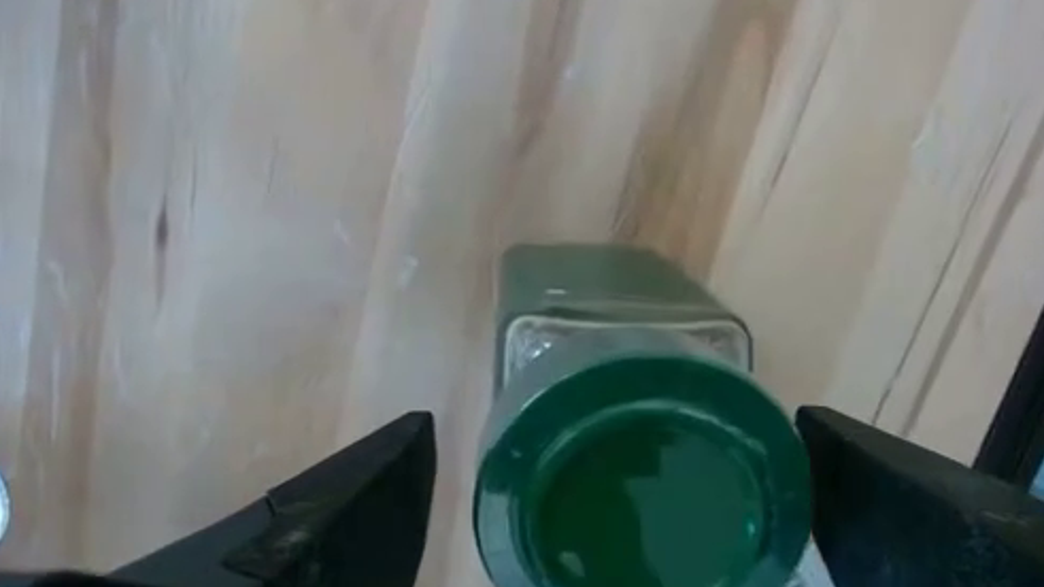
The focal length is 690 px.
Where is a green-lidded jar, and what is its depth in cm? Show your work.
Pixel: (645, 502)
Edge pixels: (483, 450), (802, 450)
Apparent span = 802 - 483 = 319 px
Physical span ≈ 4.0 cm
Depth = focal length × physical span / apparent span = 690 × 4.0 / 319 = 8.7 cm
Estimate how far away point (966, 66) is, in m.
0.18
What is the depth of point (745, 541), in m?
0.09
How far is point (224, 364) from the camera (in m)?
0.19
